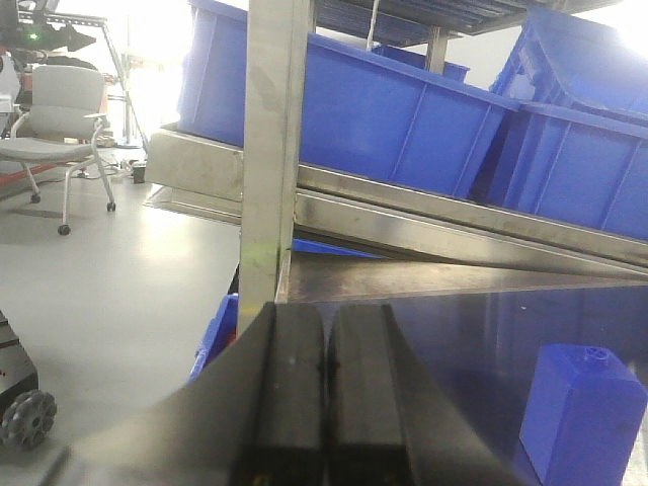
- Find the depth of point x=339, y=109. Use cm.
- Approx. 69.1cm.
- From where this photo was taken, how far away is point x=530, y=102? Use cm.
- Approx. 67.8cm.
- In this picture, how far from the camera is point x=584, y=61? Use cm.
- Approx. 92.2cm.
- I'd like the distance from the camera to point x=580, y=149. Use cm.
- Approx. 67.0cm.
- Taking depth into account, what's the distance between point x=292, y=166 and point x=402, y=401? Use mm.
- Approx. 518mm.
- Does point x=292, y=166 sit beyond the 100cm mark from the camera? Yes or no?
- No.
